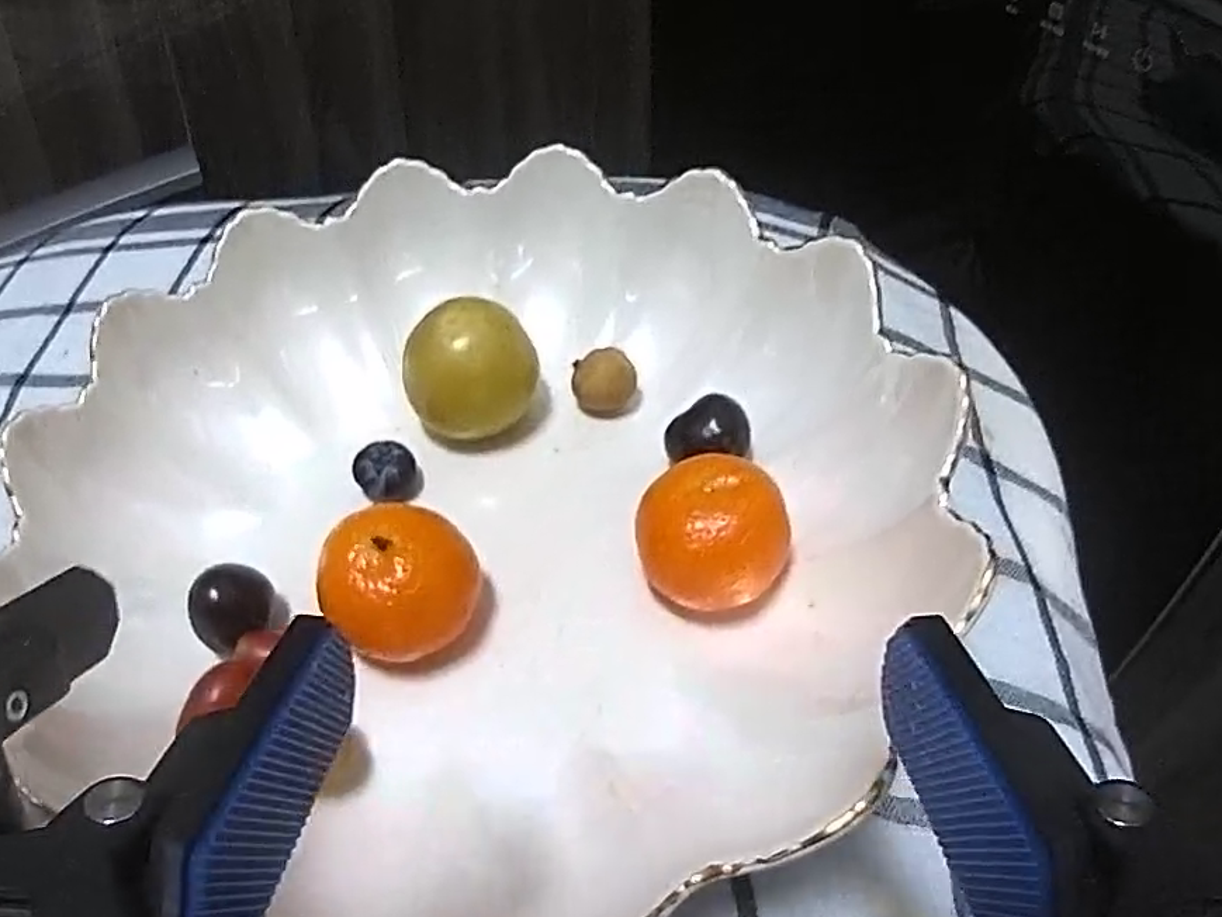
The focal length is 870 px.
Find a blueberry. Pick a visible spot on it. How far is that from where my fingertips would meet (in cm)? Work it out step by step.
Where the fingertips would meet: pixel (622, 627), depth ≈ 12.9 cm
Blueberry: pixel (710, 425), depth ≈ 27.8 cm
Forward = object depth − fingertip depth = 27.8 − 12.9 = 14.9 cm
Right of the fingertips ≈ 3.0 cm
Down from the fingertips ≈ -2.5 cm
Distance = √(forward² + right² + down²) = √(14.9² + 3.0² + (-2.5)²) = 15.4 cm
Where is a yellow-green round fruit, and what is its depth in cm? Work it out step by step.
Pixel: (467, 362)
Opposite edges: (432, 309), (506, 431)
Apparent size = √((506 − 432)² + (431 − 309)²) = 143 px
Physical size ≈ 4.8 cm
Depth = focal length × physical size / apparent size = 870 × 4.8 / 143 = 29.2 cm
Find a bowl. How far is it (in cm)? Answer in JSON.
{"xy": [530, 793], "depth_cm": 21.0}
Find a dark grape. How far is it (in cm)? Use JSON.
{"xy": [234, 602], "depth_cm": 23.3}
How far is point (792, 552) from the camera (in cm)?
25.8
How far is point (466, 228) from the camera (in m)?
0.33
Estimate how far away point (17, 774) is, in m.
0.14
